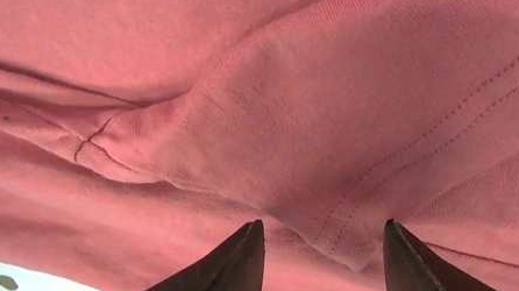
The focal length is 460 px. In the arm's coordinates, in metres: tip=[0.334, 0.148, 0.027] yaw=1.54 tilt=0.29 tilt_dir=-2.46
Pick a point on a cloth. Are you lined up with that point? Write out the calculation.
Cloth: at (179, 66)
Where the gripper would land: (324, 228)
Offset right in the image ≈ -0.048 m
Offset up in the image ≈ 0.047 m
Image right, in the arm's axes = (cos(yaw), sin(yaw)) = (cos(1.54), sin(1.54)) = (0.031, 1.000)
Image up, in the arm's axes = (-sin(yaw), cos(yaw)) = (-1.000, 0.031)
Move = offset right * image right + offset up * image up = -0.048 * (0.031, 1.000) + 0.047 * (-1.000, 0.031) = (-0.048, -0.047) m
New position = tip + move = (0.334, 0.148) + (-0.048, -0.047) = (0.286, 0.101) m
Distance to move = sqrt((-0.048)^2 + (-0.047)^2) = 0.067 m
Lined up (within 0.02 m)? 0.067 >= 0.02, so no
